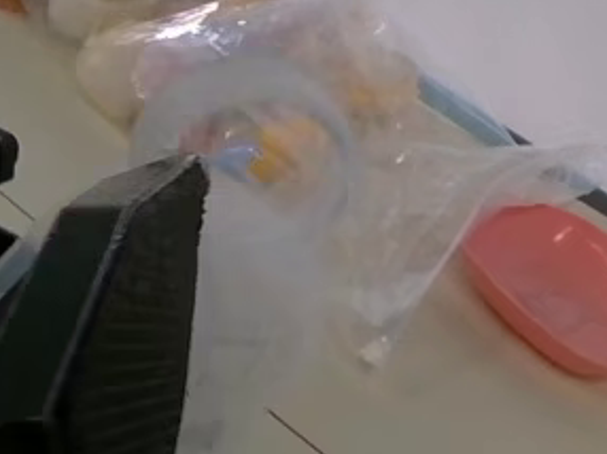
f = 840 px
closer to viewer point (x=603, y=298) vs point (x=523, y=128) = point (x=603, y=298)
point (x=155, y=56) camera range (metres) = 0.542
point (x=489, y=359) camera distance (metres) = 0.483
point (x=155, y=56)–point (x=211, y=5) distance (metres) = 0.085
